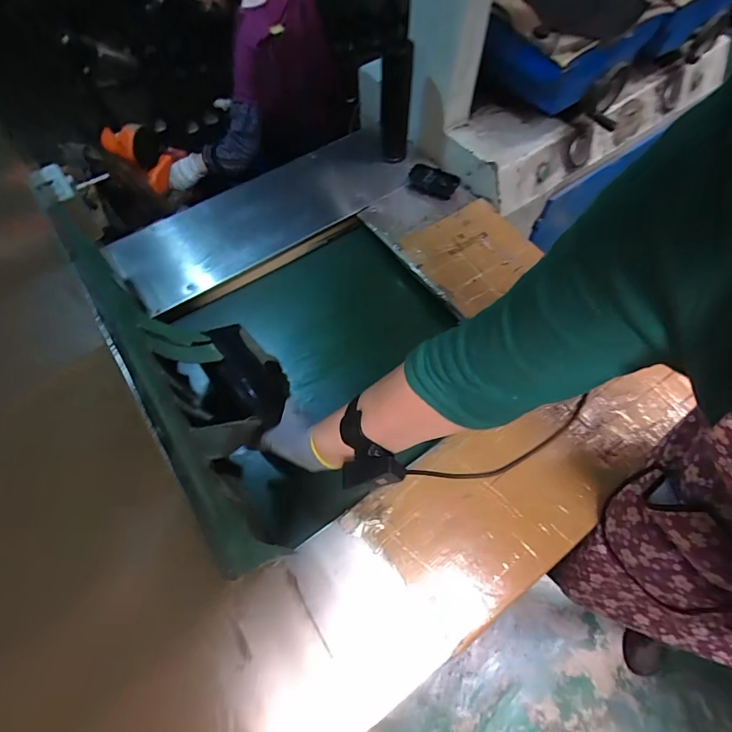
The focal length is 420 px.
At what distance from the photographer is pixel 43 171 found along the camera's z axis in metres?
0.658

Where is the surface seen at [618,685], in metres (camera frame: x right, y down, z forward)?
(0.696, 0.882, 1.146)

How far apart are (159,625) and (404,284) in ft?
2.409

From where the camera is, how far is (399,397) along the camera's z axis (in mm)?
440

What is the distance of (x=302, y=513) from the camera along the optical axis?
2.207 ft

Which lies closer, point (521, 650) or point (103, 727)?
point (103, 727)

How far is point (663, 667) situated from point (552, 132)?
1422mm

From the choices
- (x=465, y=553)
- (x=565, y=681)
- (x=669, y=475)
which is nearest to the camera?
(x=669, y=475)

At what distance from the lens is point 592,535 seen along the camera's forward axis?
2.078 ft

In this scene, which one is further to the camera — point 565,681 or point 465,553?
point 565,681

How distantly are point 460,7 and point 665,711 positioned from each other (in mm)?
1757

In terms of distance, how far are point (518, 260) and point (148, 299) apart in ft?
2.475

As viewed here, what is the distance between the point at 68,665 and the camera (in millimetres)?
421

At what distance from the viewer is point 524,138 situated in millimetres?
931

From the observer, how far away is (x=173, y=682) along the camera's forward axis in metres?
0.471

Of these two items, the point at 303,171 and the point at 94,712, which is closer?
the point at 94,712

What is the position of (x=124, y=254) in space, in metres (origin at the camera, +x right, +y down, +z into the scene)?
(-0.530, -0.245, 0.910)

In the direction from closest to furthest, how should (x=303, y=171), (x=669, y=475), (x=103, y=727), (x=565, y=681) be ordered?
(x=103, y=727) → (x=669, y=475) → (x=303, y=171) → (x=565, y=681)

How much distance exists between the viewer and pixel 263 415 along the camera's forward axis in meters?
0.663

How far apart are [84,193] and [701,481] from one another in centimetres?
175.9

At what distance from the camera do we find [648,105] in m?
1.047

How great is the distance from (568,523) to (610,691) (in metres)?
0.919

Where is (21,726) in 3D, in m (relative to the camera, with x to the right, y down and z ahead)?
(-0.311, 0.326, 0.375)
